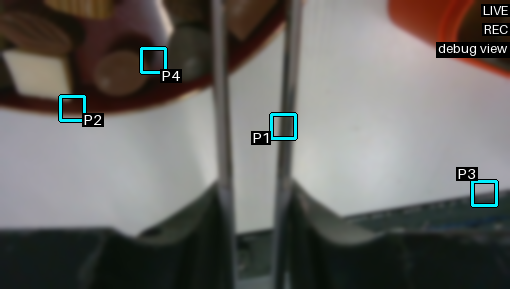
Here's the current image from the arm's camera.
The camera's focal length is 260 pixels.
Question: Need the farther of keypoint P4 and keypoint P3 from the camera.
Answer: keypoint P3

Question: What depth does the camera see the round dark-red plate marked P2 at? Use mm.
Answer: 160 millimeters

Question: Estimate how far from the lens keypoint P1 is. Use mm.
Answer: 99 millimeters

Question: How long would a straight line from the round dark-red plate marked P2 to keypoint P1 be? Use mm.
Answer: 140 millimeters

